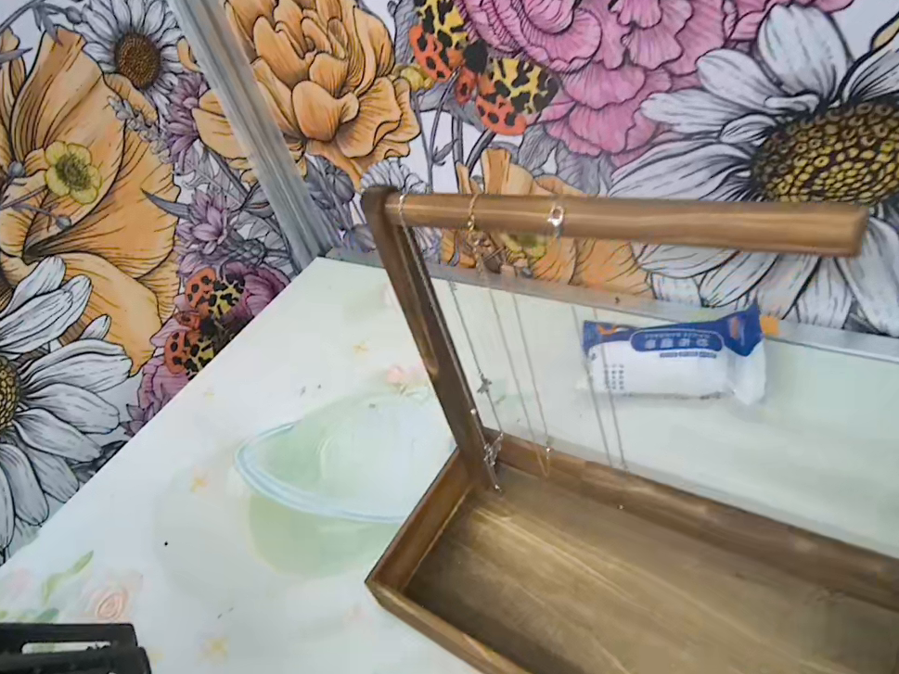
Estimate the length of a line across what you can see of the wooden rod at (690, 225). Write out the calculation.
Actual span ≈ 21.5 cm
Opposite edges: (389, 218), (863, 229)
Span in the image = sqrt((863 - 389)^2 + (229 - 218)^2) = 474 px
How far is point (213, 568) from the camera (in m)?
0.554
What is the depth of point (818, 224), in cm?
22.2
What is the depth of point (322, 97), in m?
0.727
